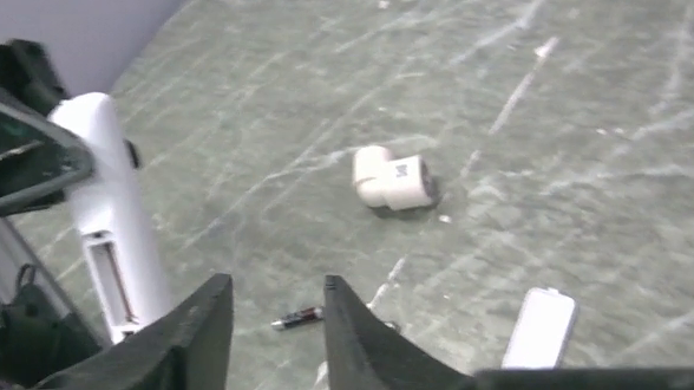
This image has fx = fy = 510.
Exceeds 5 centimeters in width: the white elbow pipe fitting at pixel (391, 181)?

No.

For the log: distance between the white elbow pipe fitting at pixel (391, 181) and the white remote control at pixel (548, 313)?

The distance is about 13.5 centimeters.

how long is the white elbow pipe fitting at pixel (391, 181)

My estimate is 5.8 centimeters.

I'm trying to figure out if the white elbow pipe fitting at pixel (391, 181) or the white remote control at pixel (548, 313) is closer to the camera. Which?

The white remote control is closer.

